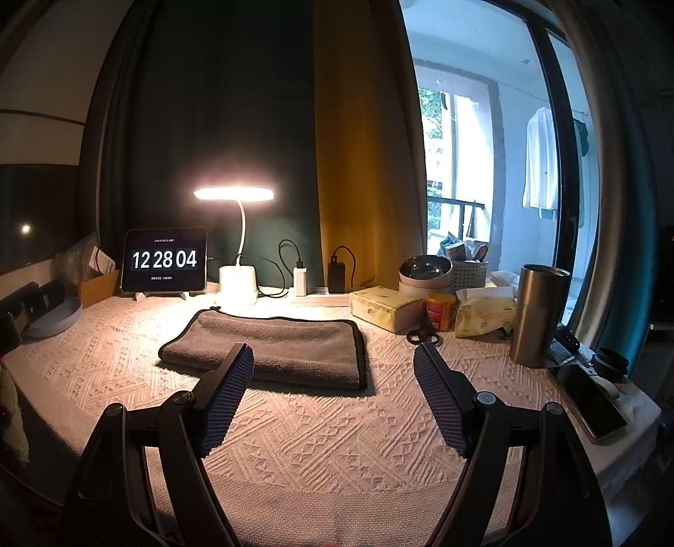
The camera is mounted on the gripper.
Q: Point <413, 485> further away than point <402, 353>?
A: no
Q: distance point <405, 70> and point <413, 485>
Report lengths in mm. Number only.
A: 760
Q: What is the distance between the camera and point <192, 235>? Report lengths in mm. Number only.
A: 625
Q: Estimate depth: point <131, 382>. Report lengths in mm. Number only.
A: 252
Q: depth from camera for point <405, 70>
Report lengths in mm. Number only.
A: 474
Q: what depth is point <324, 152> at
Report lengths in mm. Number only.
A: 588
